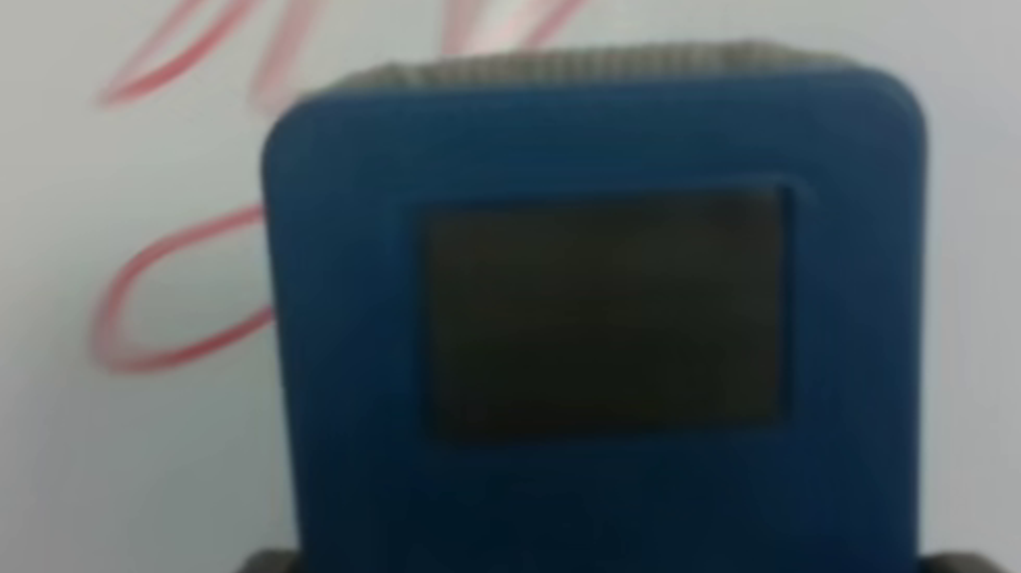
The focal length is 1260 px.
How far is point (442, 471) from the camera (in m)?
0.10
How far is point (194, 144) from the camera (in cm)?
21.6
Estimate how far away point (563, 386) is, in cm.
10.1
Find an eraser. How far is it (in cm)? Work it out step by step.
Position in the image: (603, 482)
Edges: (294, 461), (917, 461)
Apparent size = 917 - 294 = 623 px
Actual size ≈ 5.0 cm
Depth = focal length × actual size / apparent size = 1260 × 5.0 / 623 = 10.1 cm
